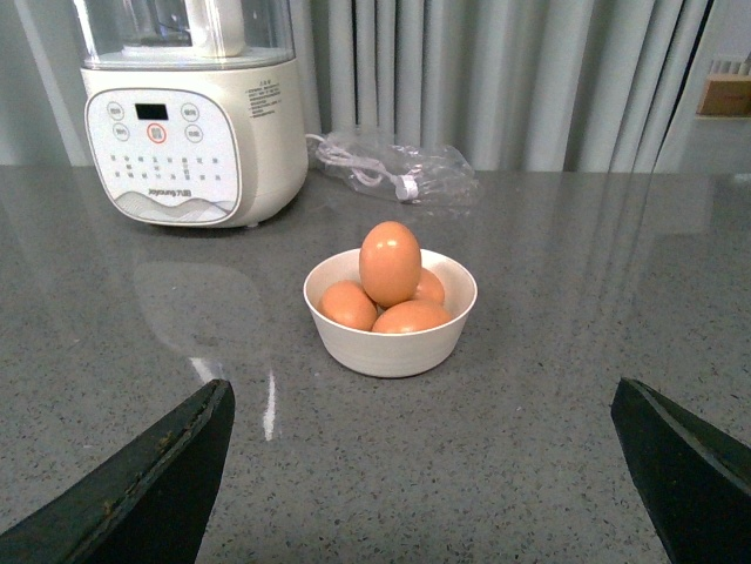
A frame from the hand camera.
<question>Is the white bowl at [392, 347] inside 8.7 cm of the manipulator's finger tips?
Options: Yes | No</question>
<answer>No</answer>
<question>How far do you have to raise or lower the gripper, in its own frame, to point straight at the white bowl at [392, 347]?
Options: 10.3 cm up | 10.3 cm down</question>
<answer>10.3 cm down</answer>
